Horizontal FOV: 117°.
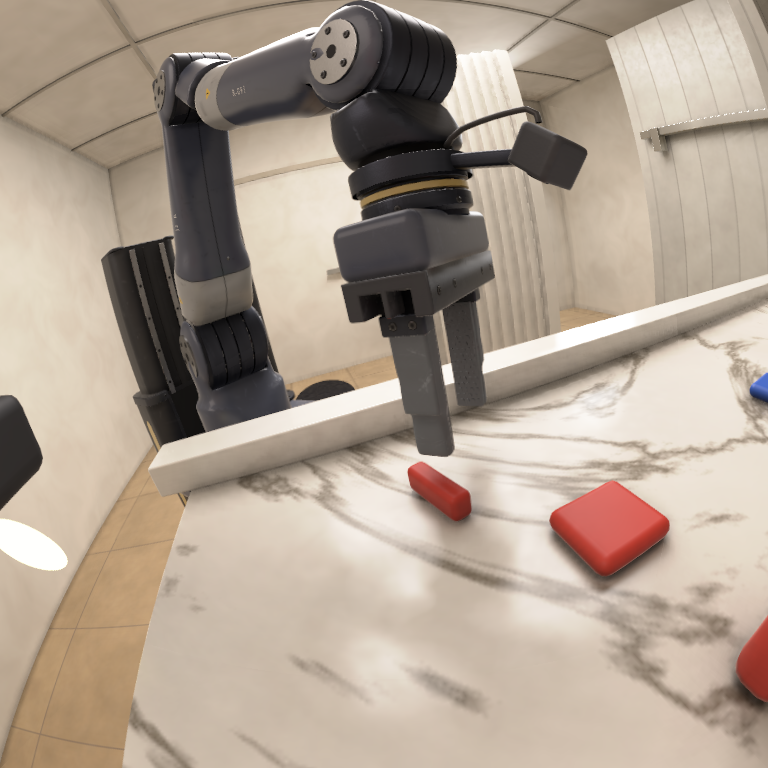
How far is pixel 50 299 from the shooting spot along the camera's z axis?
1.795 m

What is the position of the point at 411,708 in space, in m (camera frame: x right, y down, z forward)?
(0.010, 0.120, 0.102)

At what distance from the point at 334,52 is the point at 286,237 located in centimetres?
366.9

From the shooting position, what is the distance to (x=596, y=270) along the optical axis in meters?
3.942

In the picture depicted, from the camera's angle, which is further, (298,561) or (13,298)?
(13,298)

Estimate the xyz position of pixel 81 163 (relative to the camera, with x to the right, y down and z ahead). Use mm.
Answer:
(-2733, -1992, 2193)

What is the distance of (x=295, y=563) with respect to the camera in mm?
190

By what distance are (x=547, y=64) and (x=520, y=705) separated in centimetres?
439.2

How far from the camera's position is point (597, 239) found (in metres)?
3.741

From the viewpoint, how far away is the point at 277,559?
195 millimetres

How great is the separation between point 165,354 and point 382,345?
3460 millimetres

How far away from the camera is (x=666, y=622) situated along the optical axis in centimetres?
10.0

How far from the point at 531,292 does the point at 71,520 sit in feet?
9.551

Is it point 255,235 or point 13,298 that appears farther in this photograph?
point 255,235

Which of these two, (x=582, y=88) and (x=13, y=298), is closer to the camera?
(x=13, y=298)

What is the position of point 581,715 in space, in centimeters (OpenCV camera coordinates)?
(6.8, 11.5, 8.1)

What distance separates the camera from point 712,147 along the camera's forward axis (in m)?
1.211

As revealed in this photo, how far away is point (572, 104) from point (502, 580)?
498.0 centimetres

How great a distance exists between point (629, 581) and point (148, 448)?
3.602 m

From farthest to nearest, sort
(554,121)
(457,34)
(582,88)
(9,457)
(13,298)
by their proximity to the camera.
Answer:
(554,121) → (582,88) → (457,34) → (13,298) → (9,457)

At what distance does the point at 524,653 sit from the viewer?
0.114 m

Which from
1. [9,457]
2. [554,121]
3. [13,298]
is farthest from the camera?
[554,121]

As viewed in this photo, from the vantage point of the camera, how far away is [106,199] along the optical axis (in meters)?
2.732
